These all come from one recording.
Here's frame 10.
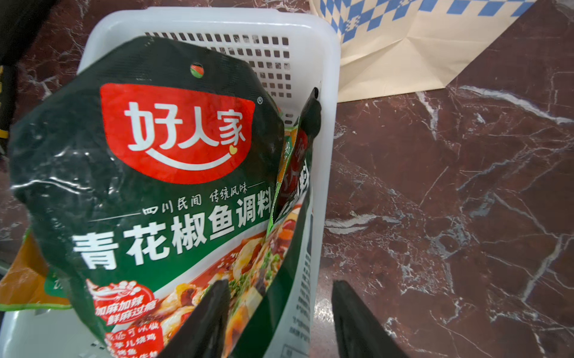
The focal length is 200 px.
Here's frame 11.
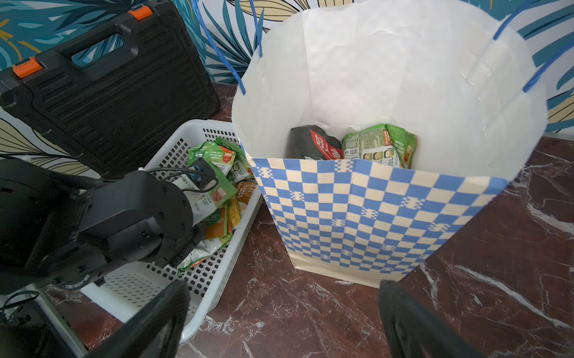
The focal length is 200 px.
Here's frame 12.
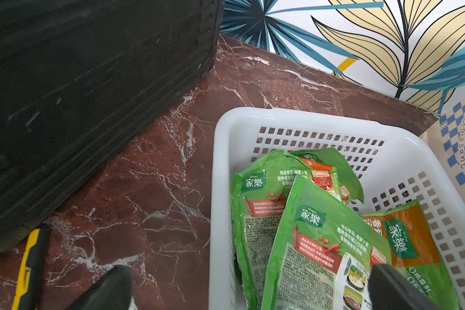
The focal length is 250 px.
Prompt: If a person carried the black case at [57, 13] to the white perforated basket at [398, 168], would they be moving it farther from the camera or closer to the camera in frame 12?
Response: farther

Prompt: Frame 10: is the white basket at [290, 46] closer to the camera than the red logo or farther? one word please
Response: farther

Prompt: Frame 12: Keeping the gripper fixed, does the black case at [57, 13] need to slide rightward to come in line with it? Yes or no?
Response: yes

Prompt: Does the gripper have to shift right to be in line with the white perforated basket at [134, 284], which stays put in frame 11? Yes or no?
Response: no

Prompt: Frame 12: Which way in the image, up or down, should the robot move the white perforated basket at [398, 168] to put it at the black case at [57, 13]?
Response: up

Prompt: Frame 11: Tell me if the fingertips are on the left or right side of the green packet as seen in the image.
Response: right

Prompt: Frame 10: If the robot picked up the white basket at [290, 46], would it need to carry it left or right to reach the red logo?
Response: left

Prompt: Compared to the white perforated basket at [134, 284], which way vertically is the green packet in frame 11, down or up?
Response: up

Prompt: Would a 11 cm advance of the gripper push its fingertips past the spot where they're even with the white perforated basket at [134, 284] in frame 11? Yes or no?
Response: no

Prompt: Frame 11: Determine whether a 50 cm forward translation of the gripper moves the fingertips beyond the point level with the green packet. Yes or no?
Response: yes

